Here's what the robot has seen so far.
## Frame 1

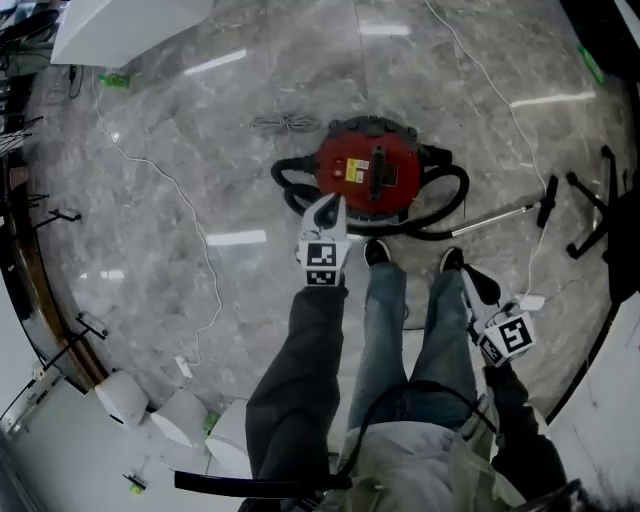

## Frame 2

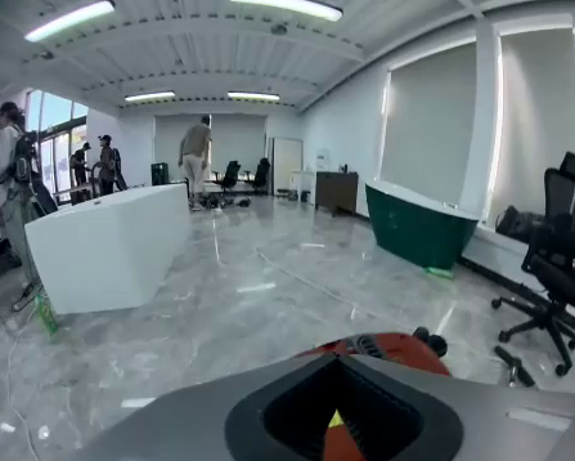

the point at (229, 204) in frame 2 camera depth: 4.3 m.
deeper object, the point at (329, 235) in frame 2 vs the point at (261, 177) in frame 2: The point at (261, 177) in frame 2.
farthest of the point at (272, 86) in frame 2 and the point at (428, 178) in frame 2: The point at (272, 86) in frame 2.
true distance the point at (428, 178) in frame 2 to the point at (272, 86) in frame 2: 4.3 m.
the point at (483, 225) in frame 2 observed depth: 1.3 m.
